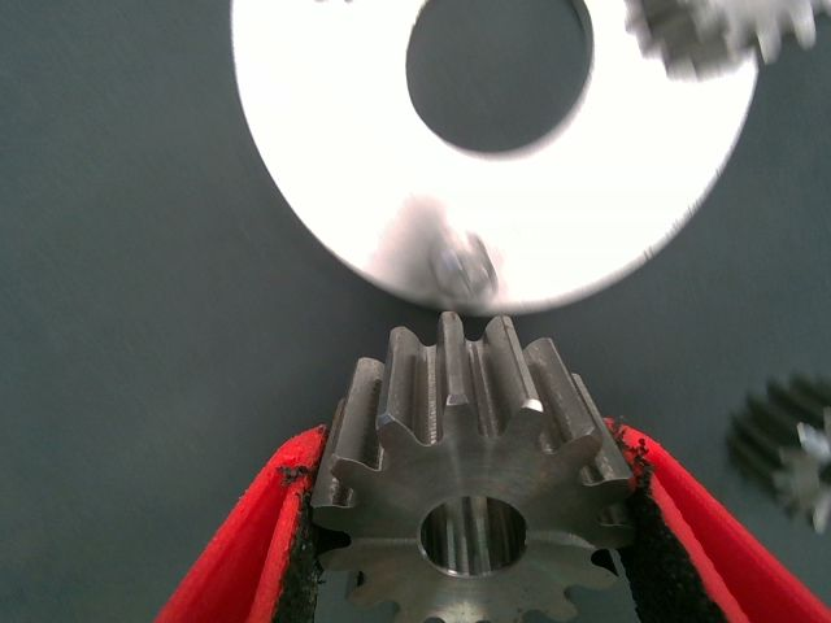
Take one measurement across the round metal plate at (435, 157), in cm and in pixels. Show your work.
True size ≈ 12.7 cm
Edges: (262, 157), (727, 157)
Apparent size = 727 - 262 = 465 px
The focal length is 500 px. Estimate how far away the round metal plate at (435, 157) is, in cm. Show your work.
Distance from the camera = focal length * true size / apparent size = 500 * 12.7 / 465 = 13.7 cm
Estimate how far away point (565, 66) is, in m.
0.134
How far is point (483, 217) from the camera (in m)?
0.140
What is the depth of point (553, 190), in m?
0.138
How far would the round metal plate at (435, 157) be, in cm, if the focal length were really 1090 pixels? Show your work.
Distance from the camera = focal length * true size / apparent size = 1090 * 12.7 / 465 = 29.8 cm
